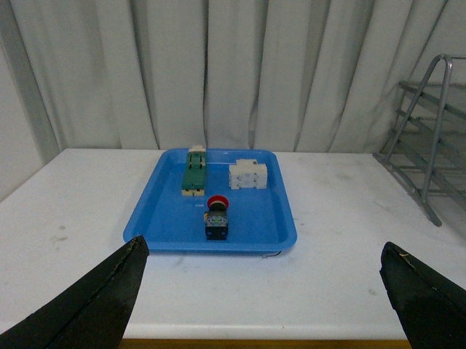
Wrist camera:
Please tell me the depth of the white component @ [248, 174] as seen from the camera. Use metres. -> 0.580 metres
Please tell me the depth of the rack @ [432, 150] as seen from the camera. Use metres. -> 0.519 metres
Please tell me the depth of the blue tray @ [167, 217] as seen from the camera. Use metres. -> 0.514 metres
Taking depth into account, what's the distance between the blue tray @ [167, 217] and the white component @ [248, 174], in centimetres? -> 17.8 centimetres
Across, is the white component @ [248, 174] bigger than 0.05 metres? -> yes
